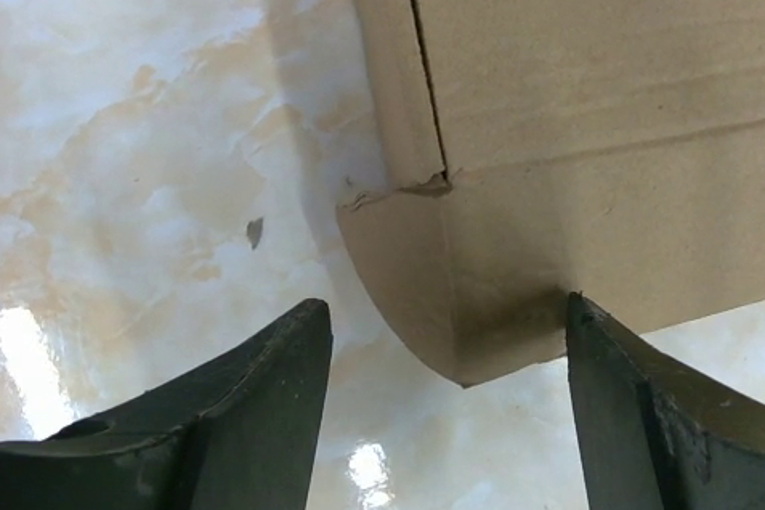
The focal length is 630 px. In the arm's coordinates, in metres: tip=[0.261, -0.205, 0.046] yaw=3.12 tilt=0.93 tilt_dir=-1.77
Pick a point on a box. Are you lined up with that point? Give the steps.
Box: pixel (655, 63)
Spot straight below the gripper: (445, 314)
Offset right in the image ≈ 0.044 m
Offset up in the image ≈ 0.056 m
Image right, in the arm's axes = (cos(yaw), sin(yaw)) = (cos(3.12), sin(3.12)) = (-1.000, 0.022)
Image up, in the arm's axes = (-sin(yaw), cos(yaw)) = (-0.022, -1.000)
Move = offset right × image right + offset up × image up = 0.044 × (-1.000, 0.022) + 0.056 × (-0.022, -1.000) = (-0.045, -0.055) m
Goal = tip + move = (0.261, -0.205) + (-0.045, -0.055) = (0.216, -0.260) m
Length of the move = √((-0.045)² + (-0.055)²) = 0.071 m
Lined up (within 0.02 m)? 0.071 ≥ 0.02, so no
